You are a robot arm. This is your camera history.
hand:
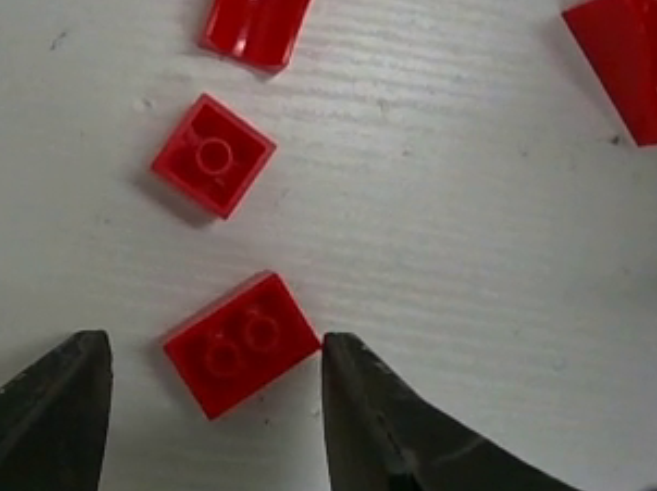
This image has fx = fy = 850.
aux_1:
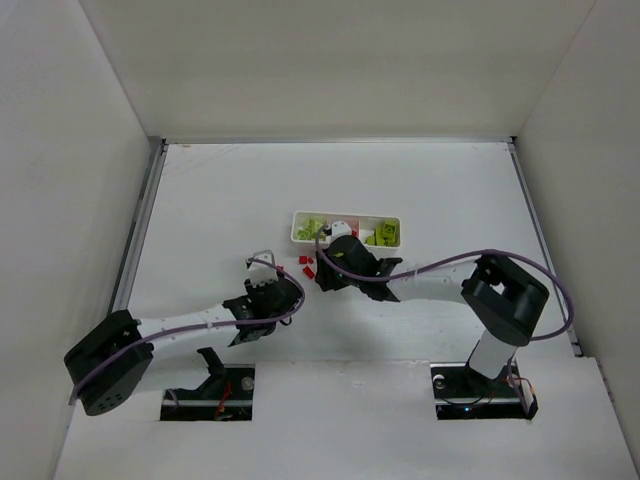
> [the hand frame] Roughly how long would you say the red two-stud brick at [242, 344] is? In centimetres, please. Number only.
2.4
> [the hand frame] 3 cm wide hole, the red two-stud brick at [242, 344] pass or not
yes
